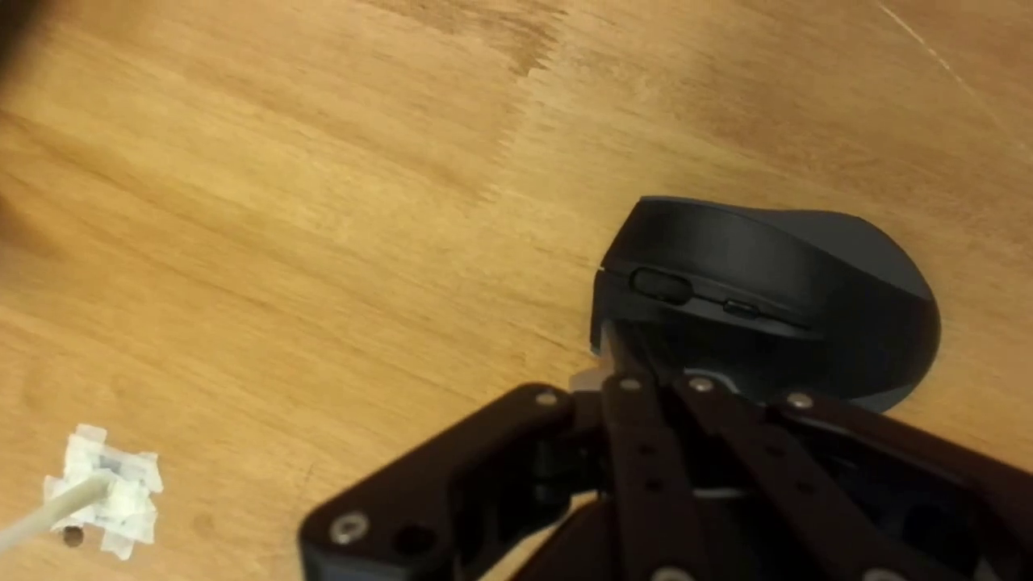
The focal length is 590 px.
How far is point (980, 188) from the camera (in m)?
0.187
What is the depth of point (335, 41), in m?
0.212
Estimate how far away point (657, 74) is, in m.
0.198
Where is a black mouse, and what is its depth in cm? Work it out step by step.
Pixel: (784, 299)
Edge pixels: (595, 288), (939, 319)
Apparent span = √((939 − 595)² + (319 − 288)²) = 345 px
Actual span ≈ 9.9 cm
Distance = focal length × actual span ÷ apparent span = 590 × 9.9 ÷ 345 = 16.9 cm
